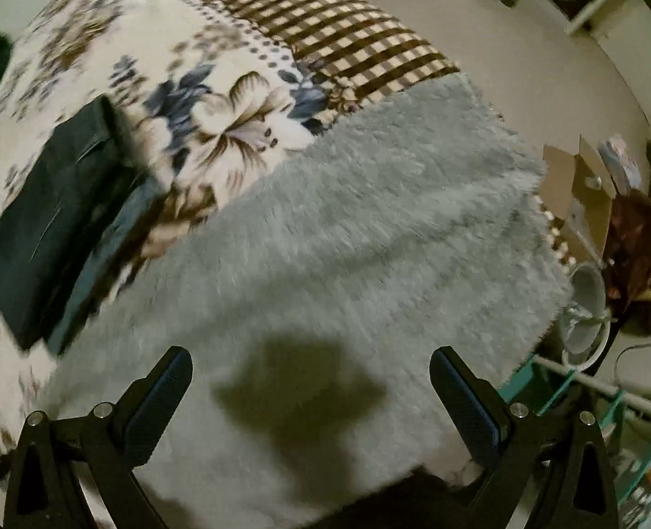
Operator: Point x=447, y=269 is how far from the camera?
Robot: About 26.4 centimetres.
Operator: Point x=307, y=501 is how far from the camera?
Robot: About 27.3 centimetres.
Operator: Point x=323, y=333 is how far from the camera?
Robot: About 25.5 centimetres.
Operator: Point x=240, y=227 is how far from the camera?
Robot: About 25.4 centimetres.
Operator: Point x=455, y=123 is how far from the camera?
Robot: About 25.7 centimetres.
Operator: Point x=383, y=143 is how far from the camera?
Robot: About 26.4 centimetres.
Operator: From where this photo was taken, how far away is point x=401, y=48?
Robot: About 27.4 centimetres.
